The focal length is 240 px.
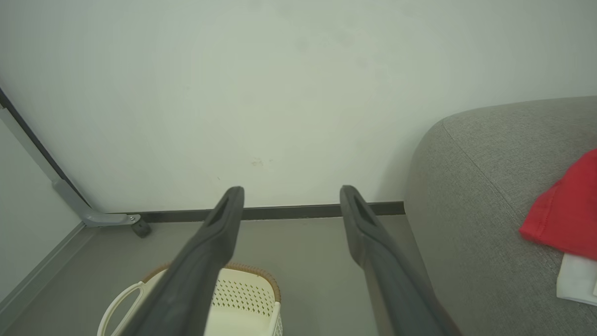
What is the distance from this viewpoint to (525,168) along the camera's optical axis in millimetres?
274

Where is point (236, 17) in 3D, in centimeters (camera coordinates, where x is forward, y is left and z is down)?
(48.5, 11.7, -28.5)

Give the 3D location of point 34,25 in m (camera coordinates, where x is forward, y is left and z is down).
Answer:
(0.547, 0.592, -0.321)

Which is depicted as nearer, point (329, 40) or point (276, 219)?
point (329, 40)

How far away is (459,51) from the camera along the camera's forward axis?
1.489 ft

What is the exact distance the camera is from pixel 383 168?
2.014 ft

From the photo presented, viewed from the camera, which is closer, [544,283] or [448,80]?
[544,283]

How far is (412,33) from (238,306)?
0.65 meters

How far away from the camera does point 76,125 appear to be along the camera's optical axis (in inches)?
26.87

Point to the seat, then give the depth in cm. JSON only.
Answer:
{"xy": [480, 187], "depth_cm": 29.7}

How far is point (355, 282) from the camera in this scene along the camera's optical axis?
54.6 cm

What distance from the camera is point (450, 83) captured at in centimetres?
48.4

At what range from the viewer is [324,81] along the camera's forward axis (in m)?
0.52

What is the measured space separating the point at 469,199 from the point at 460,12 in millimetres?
331

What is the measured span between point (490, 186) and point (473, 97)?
288 mm

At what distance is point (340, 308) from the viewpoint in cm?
50.6

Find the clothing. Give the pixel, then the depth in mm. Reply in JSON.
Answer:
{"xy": [578, 217], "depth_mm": 195}

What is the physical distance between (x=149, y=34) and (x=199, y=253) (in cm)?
60.8

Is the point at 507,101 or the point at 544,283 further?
the point at 507,101
